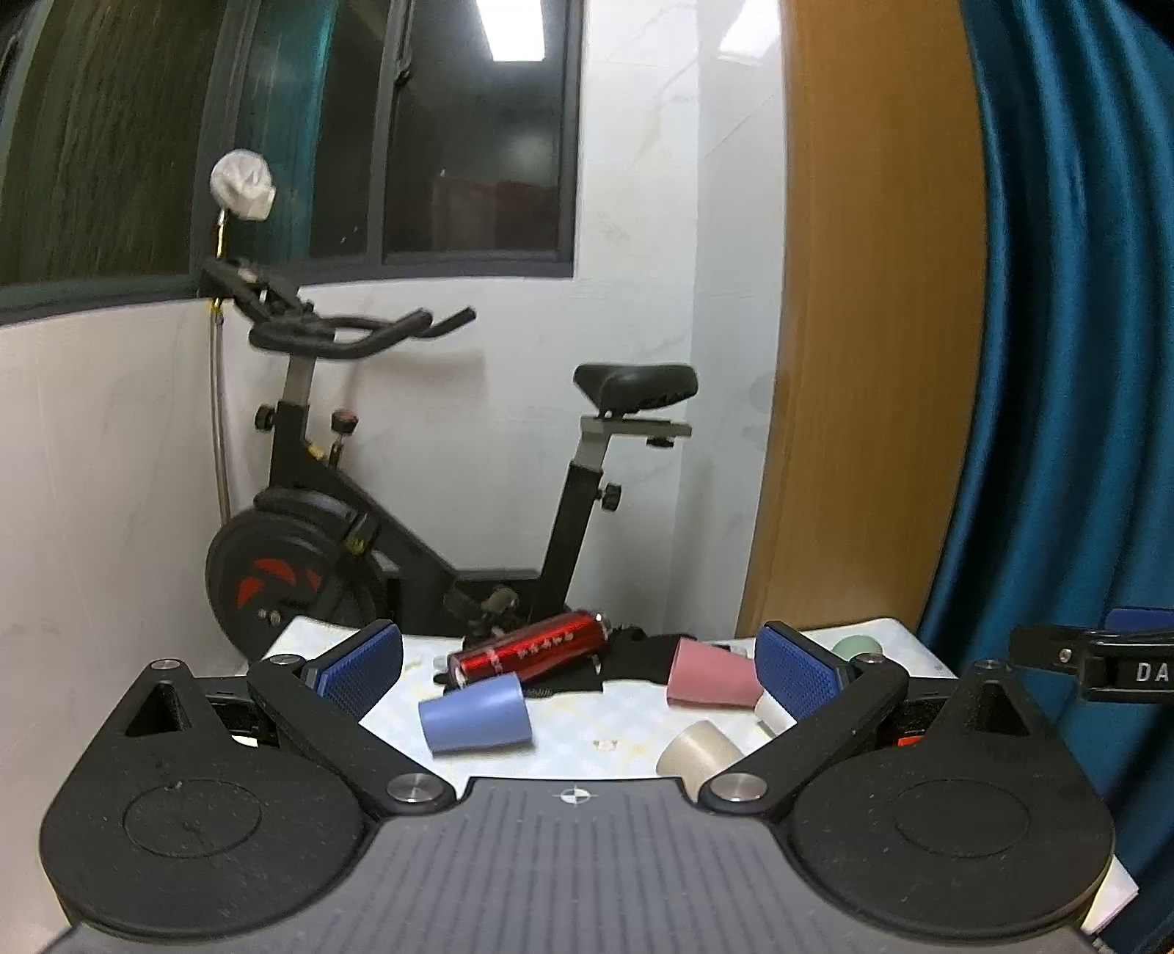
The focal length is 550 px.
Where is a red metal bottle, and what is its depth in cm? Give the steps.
Pixel: (532, 650)
Edge pixels: (520, 628), (538, 675)
Span in the image = √((538 - 520)² + (675 - 628)²) = 50 px
True span ≈ 5.7 cm
Distance = focal length · true span / span in the image = 550 · 5.7 / 50 = 62.7 cm
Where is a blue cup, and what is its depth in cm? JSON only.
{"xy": [486, 713], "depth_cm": 48.0}
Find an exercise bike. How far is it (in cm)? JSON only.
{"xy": [315, 548], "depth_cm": 97.8}
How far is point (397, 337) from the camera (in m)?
0.702
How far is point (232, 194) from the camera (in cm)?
97.5
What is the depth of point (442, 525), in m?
1.290
